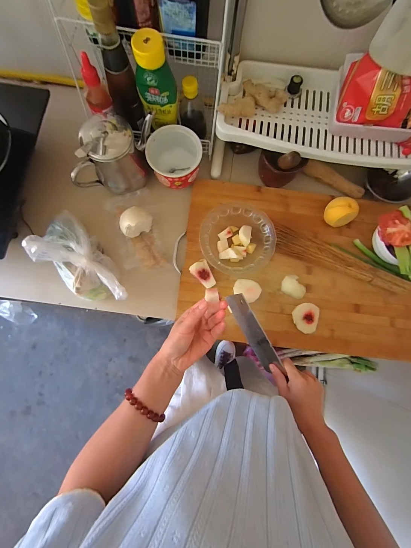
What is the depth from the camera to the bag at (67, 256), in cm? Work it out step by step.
Opposite edges: (55, 217), (124, 299)
Real size parallel to the image plane: about 22.1 cm
Size in pixels = sqrt((124 - 55)^2 + (299 - 217)^2) = 107 px
Focal length: about 230 px
Depth = focal length * real size / size in pixels = 230 * 22.1 / 107 = 47.5 cm
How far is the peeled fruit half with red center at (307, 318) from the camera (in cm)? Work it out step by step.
Opposite edges: (305, 302), (305, 334)
Real size parallel to the image plane: about 7.3 cm
Size in pixels = 334 - 302 = 32 px
Depth = focal length * real size / size in pixels = 230 * 7.3 / 32 = 52.5 cm
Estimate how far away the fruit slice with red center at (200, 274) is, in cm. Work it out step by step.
Opposite edges: (196, 261), (208, 288)
Real size parallel to the image plane: about 6.8 cm
Size in pixels = sqrt((208 - 196)^2 + (288 - 261)^2) = 30 px
Depth = focal length * real size / size in pixels = 230 * 6.8 / 30 = 52.1 cm
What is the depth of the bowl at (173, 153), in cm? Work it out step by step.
Opposite edges: (173, 124), (173, 189)
Real size parallel to the image plane: about 15.1 cm
Size in pixels = 189 - 124 = 65 px
Depth = focal length * real size / size in pixels = 230 * 15.1 / 65 = 53.4 cm
